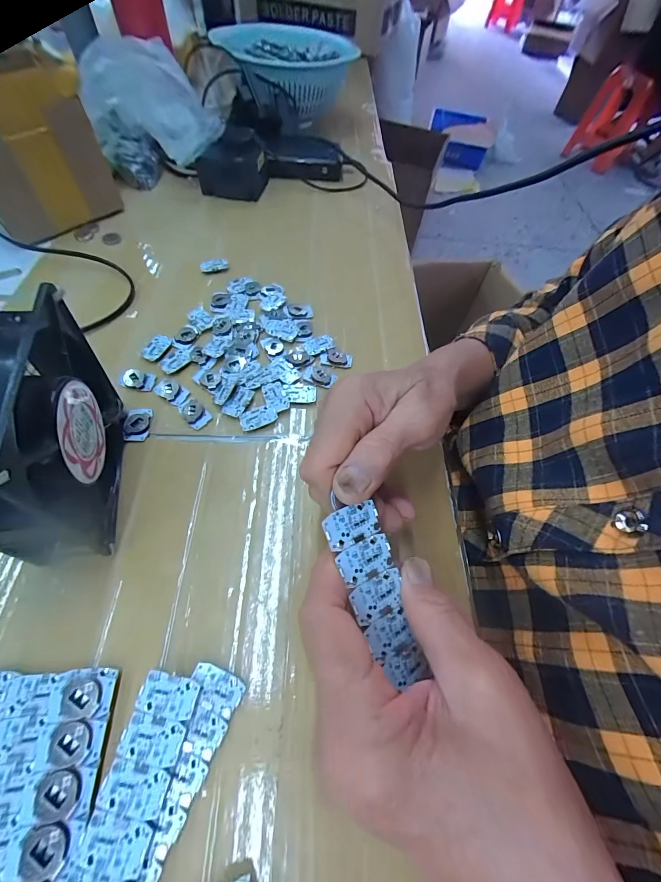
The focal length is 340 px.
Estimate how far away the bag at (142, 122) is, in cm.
41.8
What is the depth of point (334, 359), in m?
0.316
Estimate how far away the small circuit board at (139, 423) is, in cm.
27.0
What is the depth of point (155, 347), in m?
0.305
